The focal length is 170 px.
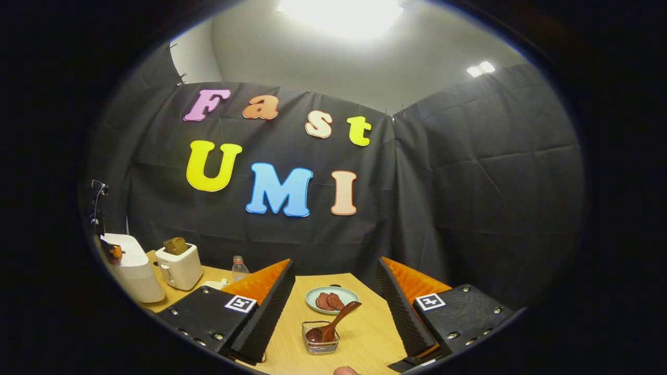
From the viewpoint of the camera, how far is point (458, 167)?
741 mm

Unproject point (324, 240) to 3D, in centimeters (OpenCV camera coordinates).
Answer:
(-5.8, 33.4, 94.1)

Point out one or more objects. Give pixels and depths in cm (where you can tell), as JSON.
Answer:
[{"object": "wire chopstick holder", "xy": [320, 338]}, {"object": "cooker", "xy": [130, 268]}, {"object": "wooden table", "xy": [365, 327]}, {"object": "small green plate", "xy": [352, 297], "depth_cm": 52.1}]

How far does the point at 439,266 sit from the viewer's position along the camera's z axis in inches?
27.62

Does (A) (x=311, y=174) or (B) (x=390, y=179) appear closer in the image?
(A) (x=311, y=174)

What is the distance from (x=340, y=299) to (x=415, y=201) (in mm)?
761

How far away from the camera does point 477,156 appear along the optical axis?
62.9 centimetres

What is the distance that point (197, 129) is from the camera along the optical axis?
680mm

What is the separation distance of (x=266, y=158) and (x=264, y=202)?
0.280m

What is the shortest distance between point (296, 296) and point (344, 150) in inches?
38.66

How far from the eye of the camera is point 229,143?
78.1 cm

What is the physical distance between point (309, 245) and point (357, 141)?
2.736 ft

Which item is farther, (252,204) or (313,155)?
(313,155)

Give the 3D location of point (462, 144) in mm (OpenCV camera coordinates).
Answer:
(724, -293, 722)

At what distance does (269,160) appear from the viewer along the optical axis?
2.923 feet

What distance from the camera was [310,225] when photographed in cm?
93.4

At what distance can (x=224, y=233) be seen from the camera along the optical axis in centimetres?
74.4

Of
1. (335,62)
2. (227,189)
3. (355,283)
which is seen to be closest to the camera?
(355,283)
